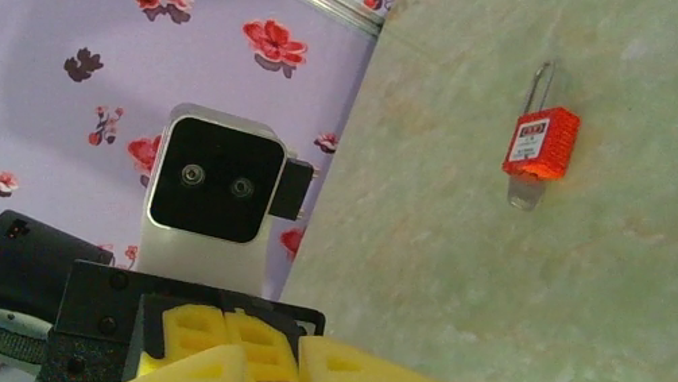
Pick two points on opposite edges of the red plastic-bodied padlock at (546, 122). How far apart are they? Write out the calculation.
Real size ≈ 4.0 cm
Edge pixels: (522, 114), (577, 133)
Size in the image = √((577 − 522)² + (133 − 114)²) = 58 px
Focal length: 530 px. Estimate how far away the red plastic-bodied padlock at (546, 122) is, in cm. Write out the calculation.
Depth = focal length × real size ÷ size in the image = 530 × 4.0 ÷ 58 = 36.6 cm
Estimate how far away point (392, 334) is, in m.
0.45
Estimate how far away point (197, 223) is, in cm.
19.0
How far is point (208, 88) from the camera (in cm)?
84.8
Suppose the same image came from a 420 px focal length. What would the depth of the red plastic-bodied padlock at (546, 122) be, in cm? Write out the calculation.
Depth = focal length × real size ÷ size in the image = 420 × 4.0 ÷ 58 = 29.0 cm
